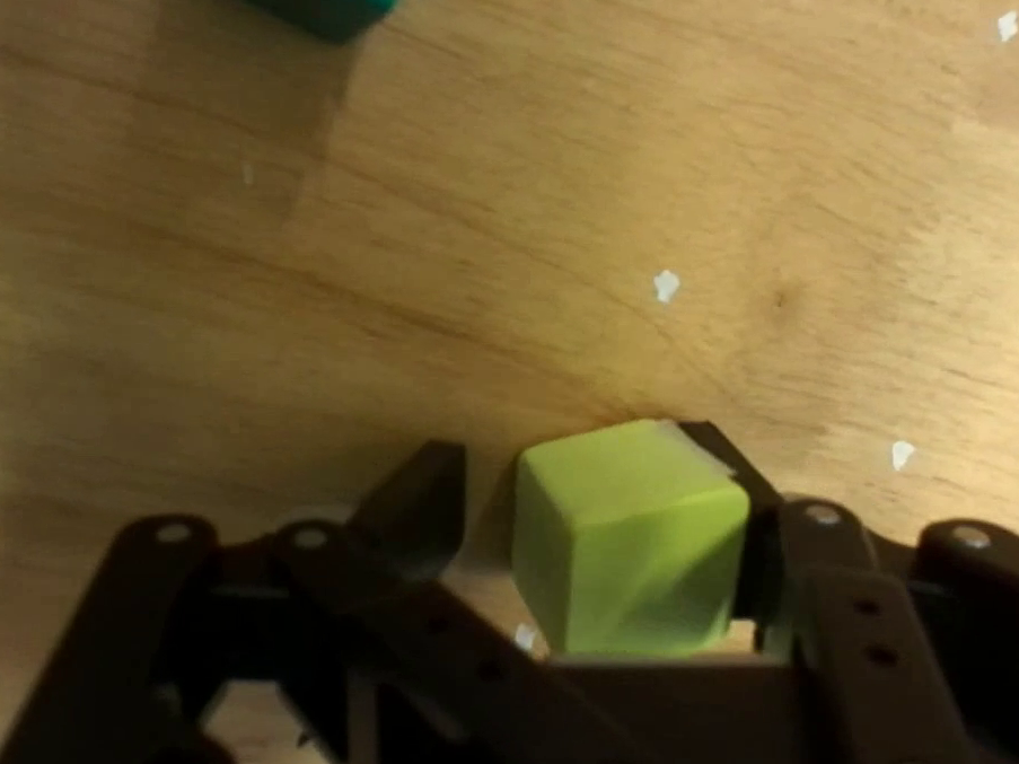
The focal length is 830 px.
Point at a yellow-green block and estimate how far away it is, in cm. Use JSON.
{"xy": [633, 546], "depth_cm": 14.1}
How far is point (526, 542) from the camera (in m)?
0.16
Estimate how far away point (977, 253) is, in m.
0.18
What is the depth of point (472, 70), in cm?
14.6
